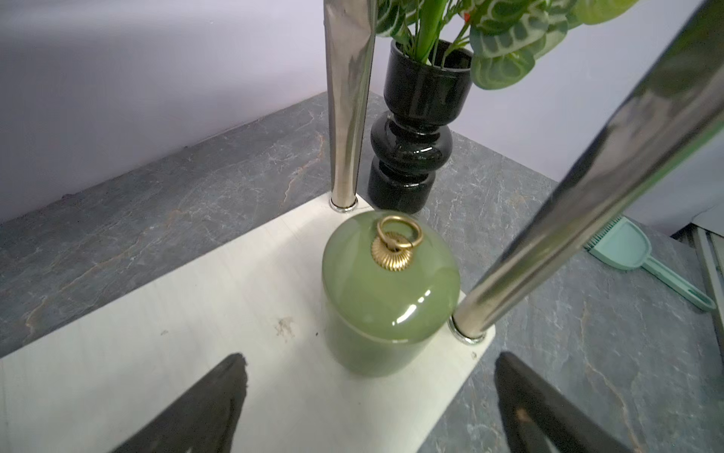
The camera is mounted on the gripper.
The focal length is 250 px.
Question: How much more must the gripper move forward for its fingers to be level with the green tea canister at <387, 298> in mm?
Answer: approximately 29 millimetres

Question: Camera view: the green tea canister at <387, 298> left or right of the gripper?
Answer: right

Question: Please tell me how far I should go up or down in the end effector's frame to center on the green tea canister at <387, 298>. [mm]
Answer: 5 millimetres up

